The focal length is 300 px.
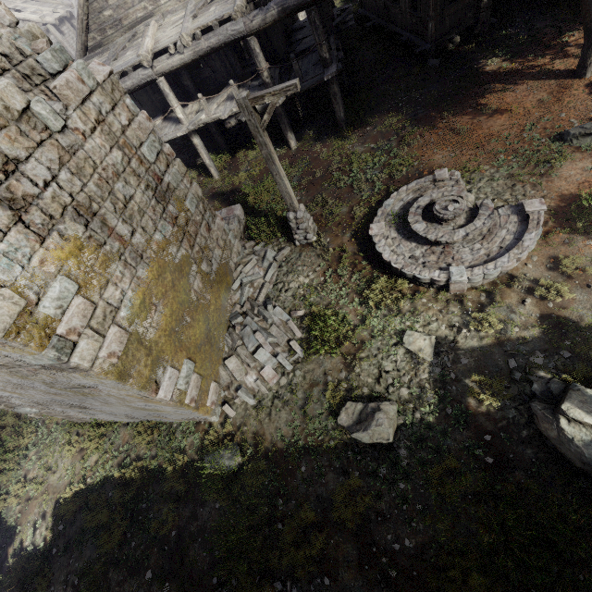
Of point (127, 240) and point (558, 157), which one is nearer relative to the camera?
point (127, 240)

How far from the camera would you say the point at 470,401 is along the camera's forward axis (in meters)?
6.24

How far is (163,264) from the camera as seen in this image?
7188 mm

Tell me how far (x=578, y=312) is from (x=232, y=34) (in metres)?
13.8

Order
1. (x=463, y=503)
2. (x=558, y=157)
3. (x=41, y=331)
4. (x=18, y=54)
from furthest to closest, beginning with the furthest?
(x=558, y=157)
(x=18, y=54)
(x=463, y=503)
(x=41, y=331)

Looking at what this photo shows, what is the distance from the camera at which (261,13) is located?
34.4 feet

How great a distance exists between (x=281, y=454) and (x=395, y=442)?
2715mm

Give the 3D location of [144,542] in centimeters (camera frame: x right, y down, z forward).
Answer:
(-379, 618, 742)

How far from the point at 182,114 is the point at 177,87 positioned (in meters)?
2.25

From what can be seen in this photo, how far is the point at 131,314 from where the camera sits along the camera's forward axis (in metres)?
6.15

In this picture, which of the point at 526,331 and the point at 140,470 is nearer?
the point at 526,331

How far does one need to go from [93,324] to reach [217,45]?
11588mm

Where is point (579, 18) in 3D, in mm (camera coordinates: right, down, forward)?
(10386, -10183, 10844)

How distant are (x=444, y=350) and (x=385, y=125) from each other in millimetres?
9880

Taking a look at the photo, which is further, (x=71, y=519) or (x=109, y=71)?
(x=71, y=519)

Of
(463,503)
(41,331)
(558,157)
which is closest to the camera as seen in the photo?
(41,331)

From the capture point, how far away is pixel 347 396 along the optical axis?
7.25m

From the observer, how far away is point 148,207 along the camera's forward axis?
7.01 meters

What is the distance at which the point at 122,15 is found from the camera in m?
12.5

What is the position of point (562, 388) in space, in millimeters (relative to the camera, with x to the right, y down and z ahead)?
(5040, 1756, 5590)

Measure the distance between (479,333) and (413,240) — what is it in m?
3.03

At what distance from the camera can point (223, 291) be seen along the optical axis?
9484mm

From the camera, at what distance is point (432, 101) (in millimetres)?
11844
